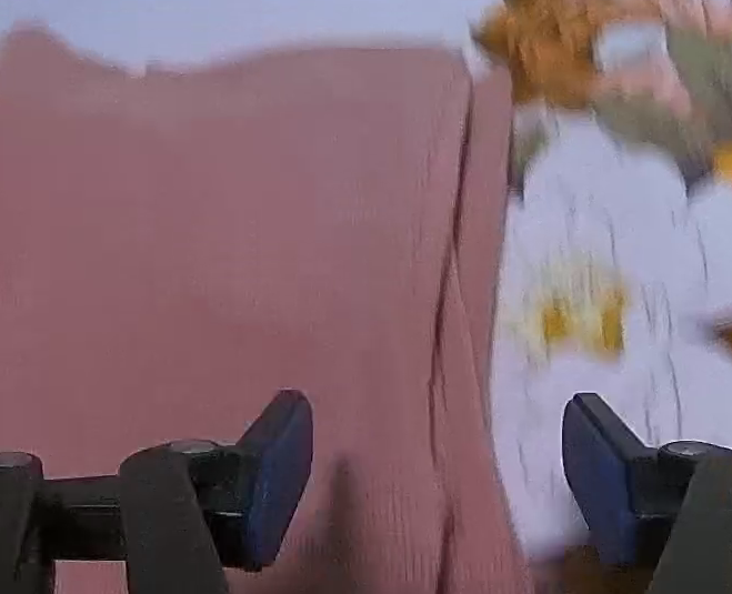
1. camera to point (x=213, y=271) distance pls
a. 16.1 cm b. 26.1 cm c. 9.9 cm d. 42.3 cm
b
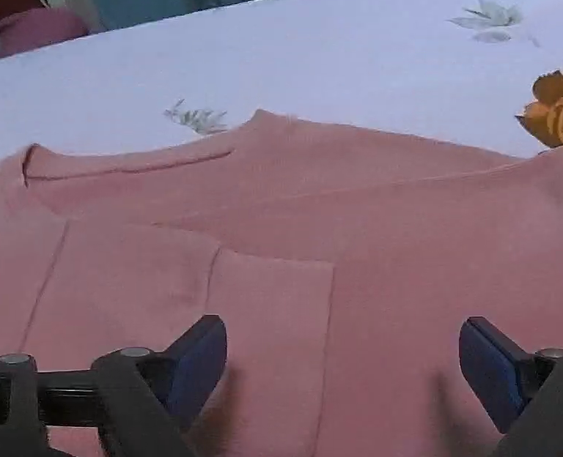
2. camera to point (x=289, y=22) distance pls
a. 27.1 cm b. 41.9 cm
b
